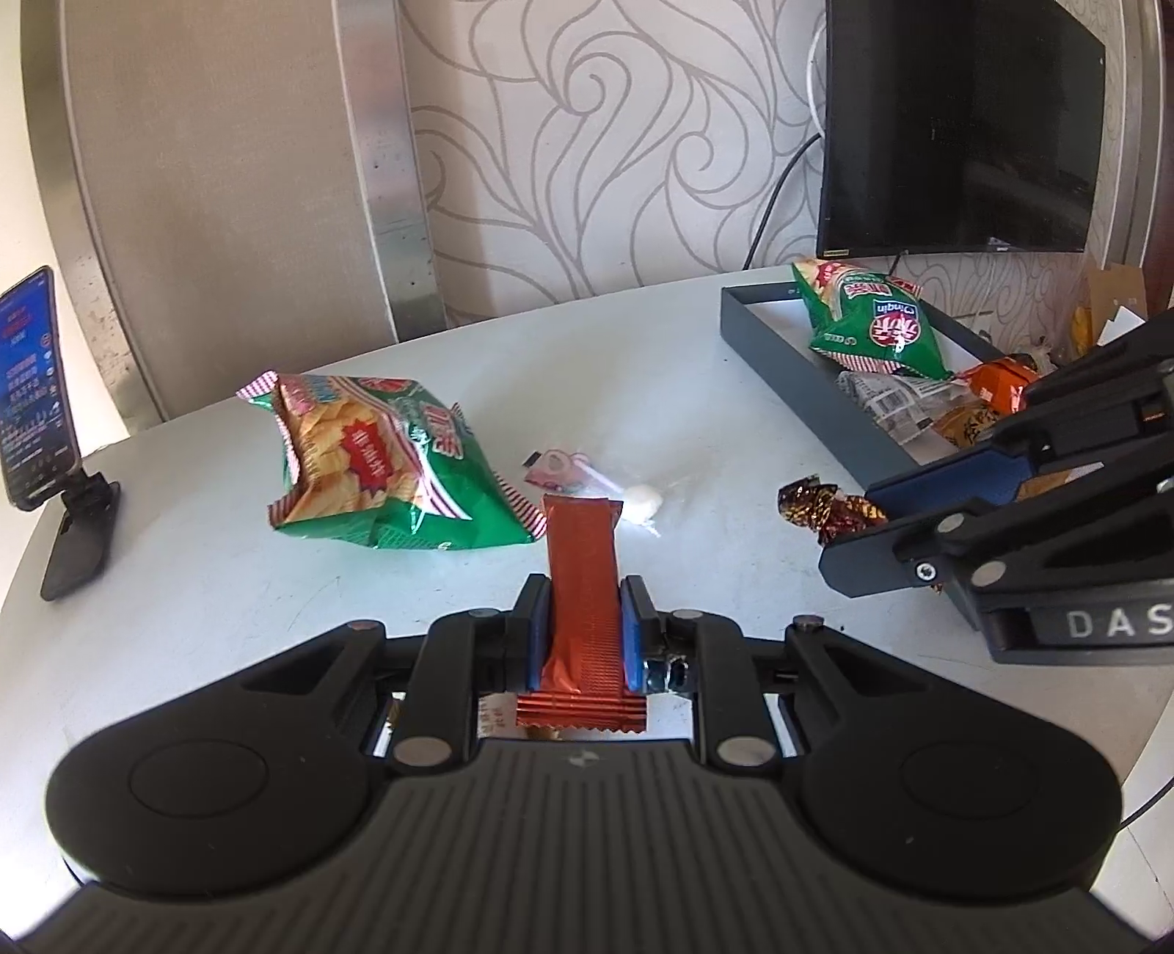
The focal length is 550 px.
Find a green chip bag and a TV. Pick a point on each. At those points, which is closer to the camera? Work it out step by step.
Green chip bag: pixel (389, 468), depth ~ 21.3 cm
TV: pixel (963, 114), depth ~ 52.1 cm
Depths: 21.3 < 52.1
Closer: green chip bag
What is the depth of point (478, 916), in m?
0.03
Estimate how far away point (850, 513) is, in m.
0.14
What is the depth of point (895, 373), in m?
0.31
